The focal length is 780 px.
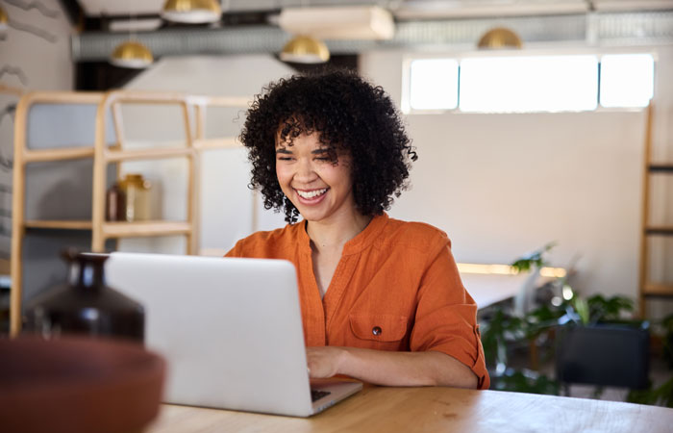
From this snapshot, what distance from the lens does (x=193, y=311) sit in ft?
3.76

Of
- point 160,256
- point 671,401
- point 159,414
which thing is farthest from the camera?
point 671,401

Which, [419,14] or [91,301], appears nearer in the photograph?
[91,301]

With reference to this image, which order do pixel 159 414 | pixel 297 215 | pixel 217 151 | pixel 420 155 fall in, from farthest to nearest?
pixel 420 155 > pixel 217 151 > pixel 297 215 > pixel 159 414

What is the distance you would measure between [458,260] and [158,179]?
175 inches

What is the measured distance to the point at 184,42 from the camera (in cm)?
909

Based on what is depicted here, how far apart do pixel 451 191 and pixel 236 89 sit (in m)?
2.79

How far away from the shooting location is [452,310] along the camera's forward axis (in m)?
1.74

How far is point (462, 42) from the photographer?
26.2 feet

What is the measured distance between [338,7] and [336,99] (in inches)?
245

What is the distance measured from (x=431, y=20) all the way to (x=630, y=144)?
2.37 meters

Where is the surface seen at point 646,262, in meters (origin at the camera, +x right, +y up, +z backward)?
(2.76, -0.41, -6.96)

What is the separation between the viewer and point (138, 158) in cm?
402

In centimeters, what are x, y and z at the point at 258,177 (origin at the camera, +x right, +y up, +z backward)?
(-23, 11, -225)

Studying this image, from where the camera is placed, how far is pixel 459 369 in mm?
1640

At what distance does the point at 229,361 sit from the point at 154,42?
28.0ft

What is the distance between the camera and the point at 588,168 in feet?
24.8

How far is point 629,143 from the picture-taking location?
24.3 feet

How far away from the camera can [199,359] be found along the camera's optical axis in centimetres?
120

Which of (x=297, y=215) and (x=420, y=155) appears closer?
(x=297, y=215)

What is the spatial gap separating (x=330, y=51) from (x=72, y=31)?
3361 mm

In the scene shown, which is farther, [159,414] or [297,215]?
[297,215]

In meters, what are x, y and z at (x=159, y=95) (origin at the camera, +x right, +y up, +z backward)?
(-0.91, 0.62, -4.00)
